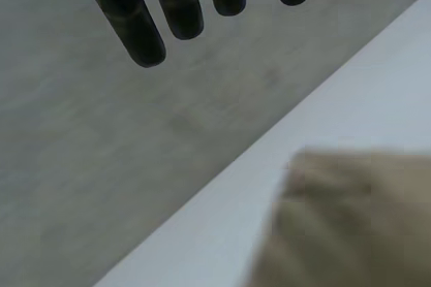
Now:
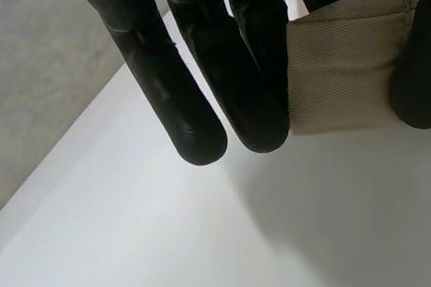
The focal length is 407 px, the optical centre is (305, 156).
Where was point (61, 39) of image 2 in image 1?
[20, 285]
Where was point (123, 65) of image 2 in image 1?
out of view
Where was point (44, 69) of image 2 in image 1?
out of view
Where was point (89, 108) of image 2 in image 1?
out of view
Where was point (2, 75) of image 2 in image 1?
out of view
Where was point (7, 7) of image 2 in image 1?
out of view
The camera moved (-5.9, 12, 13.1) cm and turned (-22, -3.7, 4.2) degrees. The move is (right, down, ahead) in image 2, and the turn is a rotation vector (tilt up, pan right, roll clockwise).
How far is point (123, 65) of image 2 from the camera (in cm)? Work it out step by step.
Same point in image 1: out of view, so can't triangulate
Estimated depth ≈ 51.4 cm
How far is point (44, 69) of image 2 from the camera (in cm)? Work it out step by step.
Same point in image 1: out of view, so can't triangulate
Estimated depth ≈ 48.5 cm
